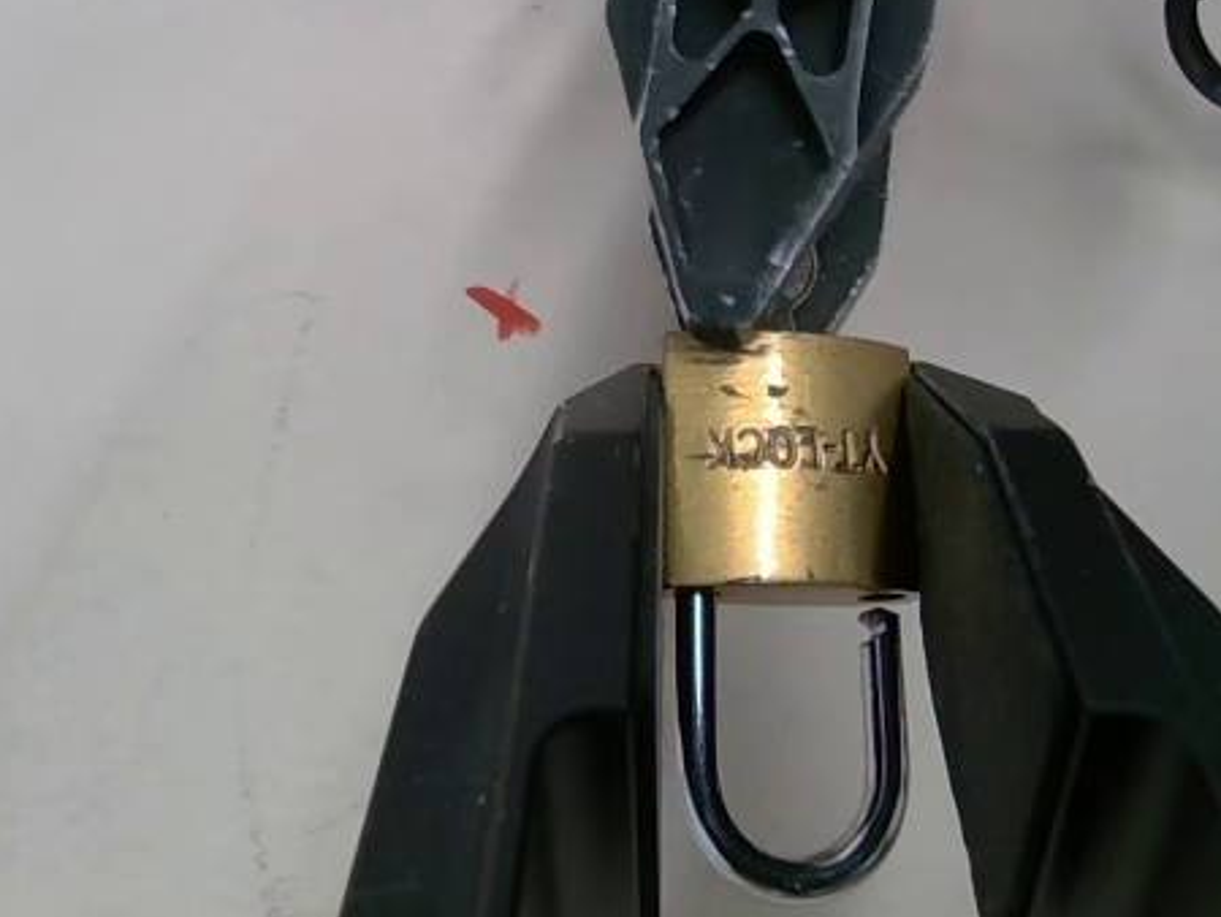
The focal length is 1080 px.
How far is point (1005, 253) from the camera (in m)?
0.19
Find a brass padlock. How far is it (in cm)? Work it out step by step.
Position in the image: (782, 424)
Opposite edges: (787, 334), (791, 600)
Size in the image = √((791 − 787)² + (600 − 334)²) = 266 px
Actual size ≈ 2.3 cm
Distance from the camera = focal length × actual size ÷ size in the image = 1080 × 2.3 ÷ 266 = 9.3 cm
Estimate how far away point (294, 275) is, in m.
0.20
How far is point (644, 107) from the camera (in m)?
0.09
